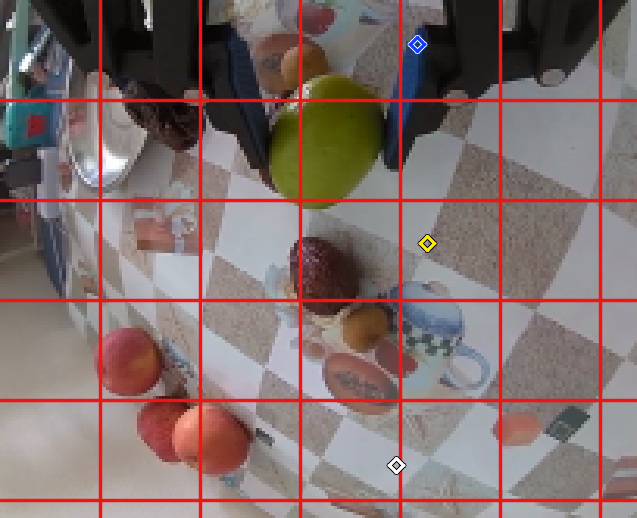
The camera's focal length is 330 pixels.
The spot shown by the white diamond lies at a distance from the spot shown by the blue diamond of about 24 cm.
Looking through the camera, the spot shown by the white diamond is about 20 cm away.
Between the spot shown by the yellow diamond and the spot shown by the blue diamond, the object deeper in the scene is the spot shown by the yellow diamond.
